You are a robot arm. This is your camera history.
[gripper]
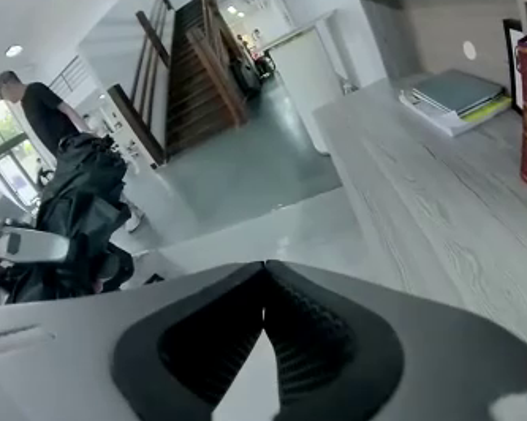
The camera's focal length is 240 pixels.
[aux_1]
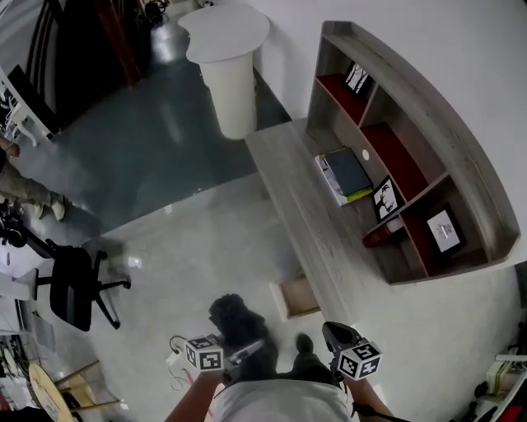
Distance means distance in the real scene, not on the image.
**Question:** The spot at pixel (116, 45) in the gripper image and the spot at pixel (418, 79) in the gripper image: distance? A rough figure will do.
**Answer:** 4.2 metres

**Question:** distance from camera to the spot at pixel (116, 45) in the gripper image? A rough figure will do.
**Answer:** 2.8 metres

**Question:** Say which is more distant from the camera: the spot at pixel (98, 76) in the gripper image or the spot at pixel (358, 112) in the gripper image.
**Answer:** the spot at pixel (98, 76) in the gripper image

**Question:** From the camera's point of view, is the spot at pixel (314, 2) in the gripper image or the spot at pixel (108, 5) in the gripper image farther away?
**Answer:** the spot at pixel (108, 5) in the gripper image

